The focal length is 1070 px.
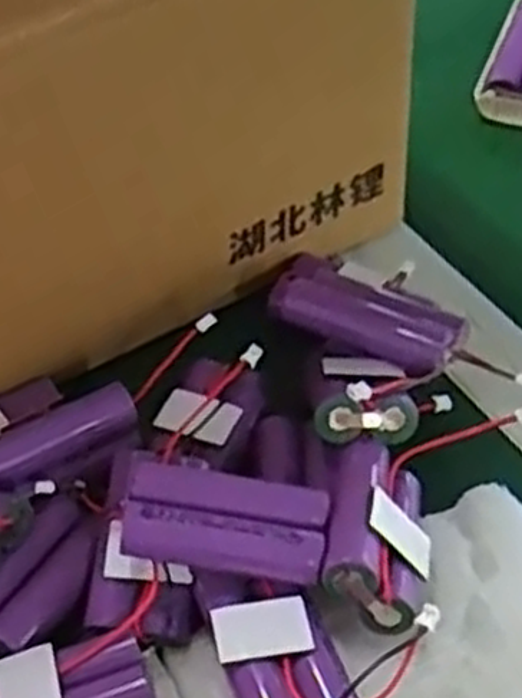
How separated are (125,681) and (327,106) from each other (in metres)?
0.235

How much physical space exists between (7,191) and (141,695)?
174 millimetres

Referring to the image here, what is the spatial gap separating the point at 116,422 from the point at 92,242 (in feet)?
0.223

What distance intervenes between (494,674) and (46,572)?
6.06 inches

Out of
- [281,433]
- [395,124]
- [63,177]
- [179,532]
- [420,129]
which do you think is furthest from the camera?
[420,129]

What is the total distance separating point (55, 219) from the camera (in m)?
0.387

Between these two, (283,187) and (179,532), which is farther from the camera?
(283,187)

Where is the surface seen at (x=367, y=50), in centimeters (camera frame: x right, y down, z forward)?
(4.0, -11.2, 42.7)

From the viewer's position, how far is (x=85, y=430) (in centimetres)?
39.7

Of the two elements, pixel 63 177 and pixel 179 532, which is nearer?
pixel 179 532

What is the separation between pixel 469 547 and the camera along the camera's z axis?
0.376 meters

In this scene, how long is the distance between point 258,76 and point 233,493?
0.154 meters

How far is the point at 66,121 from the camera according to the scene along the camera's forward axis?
36.5 centimetres

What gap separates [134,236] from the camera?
41.5 cm

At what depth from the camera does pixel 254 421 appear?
0.416 m

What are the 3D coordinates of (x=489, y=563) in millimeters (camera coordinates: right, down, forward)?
(80, 75, 371)

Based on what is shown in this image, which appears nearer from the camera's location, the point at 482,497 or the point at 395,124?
the point at 482,497

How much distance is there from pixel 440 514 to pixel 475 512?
0.013m

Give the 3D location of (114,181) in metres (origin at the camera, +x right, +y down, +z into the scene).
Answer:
(-0.053, -0.060, 0.393)

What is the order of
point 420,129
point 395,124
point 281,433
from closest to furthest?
point 281,433 < point 395,124 < point 420,129

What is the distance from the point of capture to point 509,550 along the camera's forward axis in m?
0.375

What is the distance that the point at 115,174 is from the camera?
0.392 meters

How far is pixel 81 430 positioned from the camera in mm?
397
